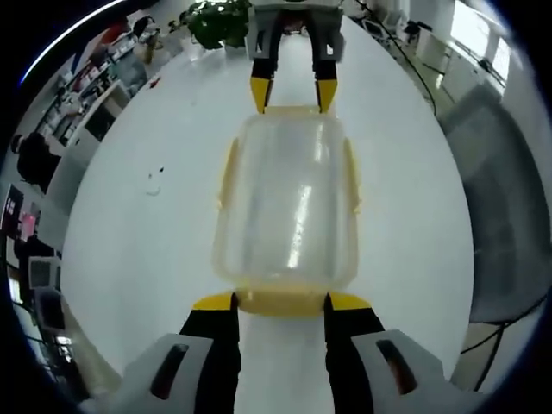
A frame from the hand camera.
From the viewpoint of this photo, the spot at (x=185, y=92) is 0.44 metres away.
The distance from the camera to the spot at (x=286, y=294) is 0.12 metres.
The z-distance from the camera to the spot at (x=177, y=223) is 0.26 metres.
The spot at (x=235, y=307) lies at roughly 0.09 metres from the camera.
